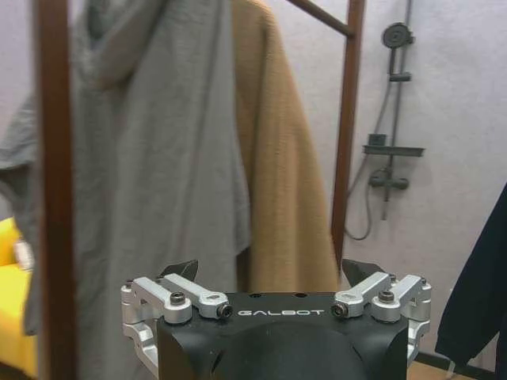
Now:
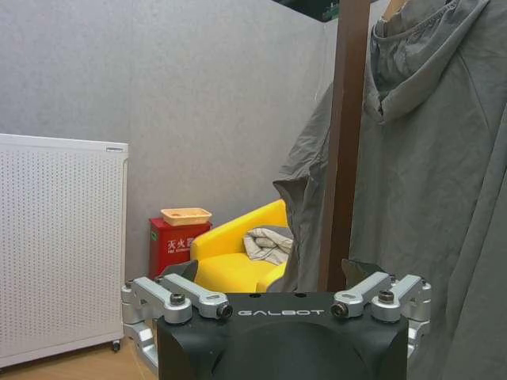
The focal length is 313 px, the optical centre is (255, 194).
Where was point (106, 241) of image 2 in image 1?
out of view
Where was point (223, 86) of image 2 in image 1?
hidden
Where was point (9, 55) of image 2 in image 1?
out of view
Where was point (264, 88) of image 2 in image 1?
hidden
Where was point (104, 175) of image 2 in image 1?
out of view
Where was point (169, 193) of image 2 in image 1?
out of view
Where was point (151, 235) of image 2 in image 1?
out of view
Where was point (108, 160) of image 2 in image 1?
out of view
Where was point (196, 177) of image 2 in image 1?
hidden
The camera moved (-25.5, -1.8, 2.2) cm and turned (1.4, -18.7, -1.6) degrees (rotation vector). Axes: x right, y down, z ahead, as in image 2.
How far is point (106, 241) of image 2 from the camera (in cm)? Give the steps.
In image 1: out of view, so can't triangulate
Depth by eye ~ 149.6 cm
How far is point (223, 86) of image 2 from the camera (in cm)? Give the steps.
In image 1: hidden, so can't triangulate
Depth by eye ~ 214.4 cm
